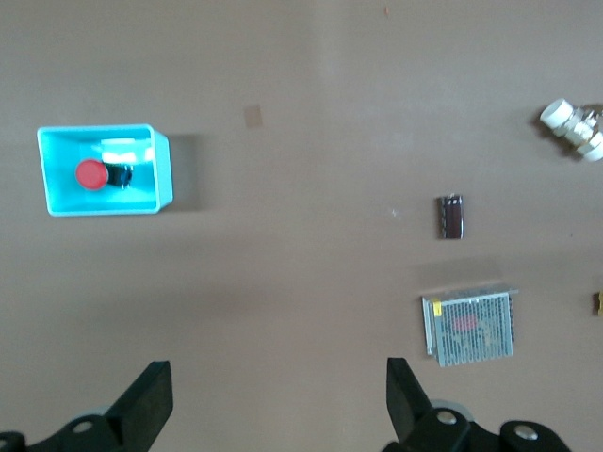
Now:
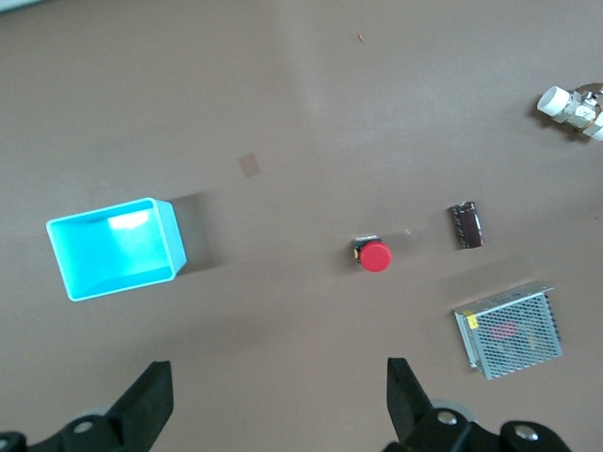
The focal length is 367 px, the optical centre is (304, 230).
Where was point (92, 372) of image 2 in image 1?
[58, 292]
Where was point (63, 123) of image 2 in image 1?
[71, 34]
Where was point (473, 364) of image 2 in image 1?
[429, 351]
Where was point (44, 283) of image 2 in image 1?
[24, 195]
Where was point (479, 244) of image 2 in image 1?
[458, 237]
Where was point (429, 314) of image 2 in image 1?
[398, 295]
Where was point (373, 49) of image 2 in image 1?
[397, 26]
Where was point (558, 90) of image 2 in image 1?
[563, 104]
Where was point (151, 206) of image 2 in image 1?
[147, 136]
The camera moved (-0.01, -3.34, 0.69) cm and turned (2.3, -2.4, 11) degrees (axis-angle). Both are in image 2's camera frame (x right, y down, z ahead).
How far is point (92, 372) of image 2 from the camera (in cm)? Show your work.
Same point in image 1: (58, 292)
Lens distortion: small
Corrected for the turn = (58, 292) rotated by (-2.3, 2.4, -11) degrees = (95, 349)
Disparity in y = 349 - 372 = -23 px
Pixels from centre = 349 - 230 = 119 px
Depth = (focal length * move down - pixels from centre * move ahead) / disparity = (367 * (-3.34) - 119 * 0.69) / (-23) = (-1225.78 - 82.11) / (-23) = -1307.89 / (-23) = 56.9 cm
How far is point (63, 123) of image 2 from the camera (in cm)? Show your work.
Same point in image 1: (71, 34)
Lens distortion: small
Corrected for the turn = (71, 34) rotated by (-2.3, 2.4, -11) degrees = (66, 101)
Disparity in y = 101 - 123 = -22 px
Pixels from centre = 101 - 230 = -129 px
Depth = (focal length * move down - pixels from centre * move ahead) / disparity = (367 * (-3.34) - (-129) * 0.69) / (-22) = (-1225.78 - (-89.01)) / (-22) = -1136.77 / (-22) = 51.7 cm
